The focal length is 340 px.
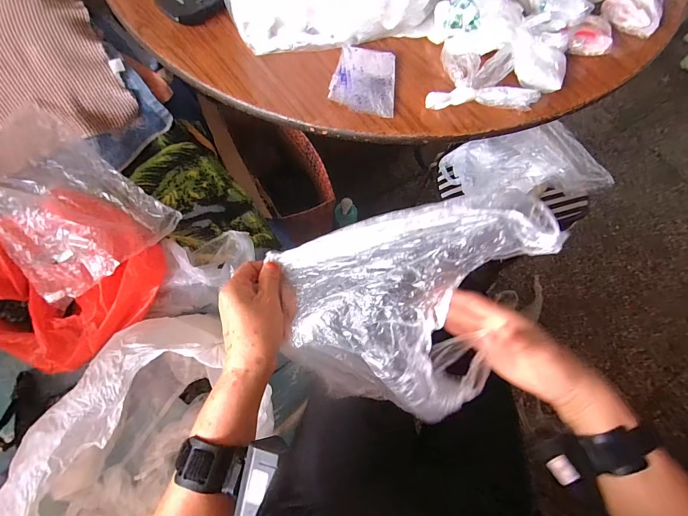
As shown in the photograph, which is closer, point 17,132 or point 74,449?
point 74,449

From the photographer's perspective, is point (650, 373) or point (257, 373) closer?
point (257, 373)

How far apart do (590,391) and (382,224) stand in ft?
0.84

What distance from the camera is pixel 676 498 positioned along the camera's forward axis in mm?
290

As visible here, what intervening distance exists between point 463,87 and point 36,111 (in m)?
0.64

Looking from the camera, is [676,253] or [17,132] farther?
[676,253]

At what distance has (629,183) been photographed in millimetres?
1223

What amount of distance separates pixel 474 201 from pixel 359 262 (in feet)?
0.39

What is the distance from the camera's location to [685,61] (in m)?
1.41

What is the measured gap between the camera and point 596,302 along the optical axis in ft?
3.58

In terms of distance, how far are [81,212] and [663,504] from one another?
0.74 m

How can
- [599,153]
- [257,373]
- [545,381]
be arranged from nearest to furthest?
[257,373] < [545,381] < [599,153]

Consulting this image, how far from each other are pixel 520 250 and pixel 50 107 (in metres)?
0.71

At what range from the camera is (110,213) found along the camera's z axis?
0.52m

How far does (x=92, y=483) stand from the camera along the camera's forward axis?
47.0 cm

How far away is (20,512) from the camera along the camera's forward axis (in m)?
0.34

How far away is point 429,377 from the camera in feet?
1.07

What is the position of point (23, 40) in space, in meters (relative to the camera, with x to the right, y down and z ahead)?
(-0.505, -0.342, 0.538)

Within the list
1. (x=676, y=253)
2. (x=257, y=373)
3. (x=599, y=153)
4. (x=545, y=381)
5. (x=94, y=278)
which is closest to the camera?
(x=257, y=373)

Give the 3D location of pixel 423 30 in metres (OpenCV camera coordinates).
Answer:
(0.097, -0.275, 0.415)

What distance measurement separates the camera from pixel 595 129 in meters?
1.32

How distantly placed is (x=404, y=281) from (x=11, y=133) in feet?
2.00

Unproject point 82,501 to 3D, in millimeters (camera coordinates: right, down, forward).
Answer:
(-353, 329, 462)
